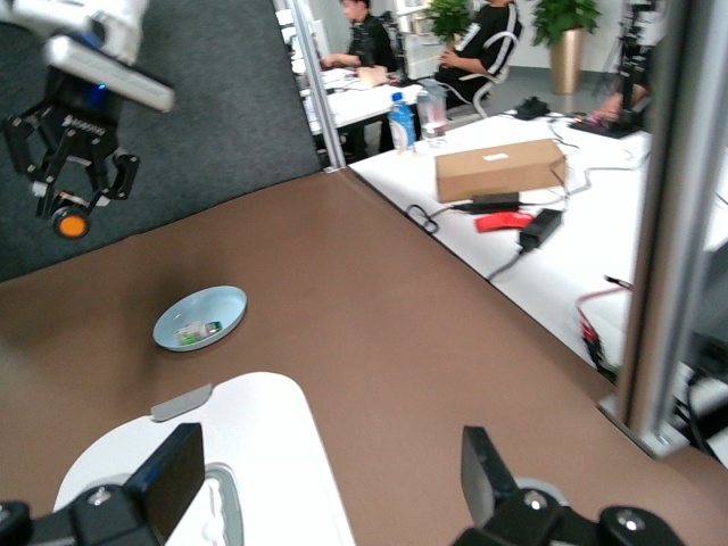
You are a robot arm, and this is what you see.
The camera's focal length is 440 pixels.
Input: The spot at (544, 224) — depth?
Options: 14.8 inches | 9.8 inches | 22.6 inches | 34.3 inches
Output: 34.3 inches
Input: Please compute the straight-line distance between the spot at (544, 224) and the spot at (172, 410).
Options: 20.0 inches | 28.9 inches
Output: 28.9 inches
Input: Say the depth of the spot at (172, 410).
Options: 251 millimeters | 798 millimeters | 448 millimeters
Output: 448 millimeters
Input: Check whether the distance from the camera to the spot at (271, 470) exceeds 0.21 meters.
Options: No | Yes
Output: Yes
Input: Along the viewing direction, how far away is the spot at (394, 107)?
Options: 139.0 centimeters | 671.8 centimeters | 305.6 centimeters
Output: 139.0 centimeters
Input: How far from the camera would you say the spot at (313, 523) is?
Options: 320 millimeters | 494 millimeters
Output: 320 millimeters
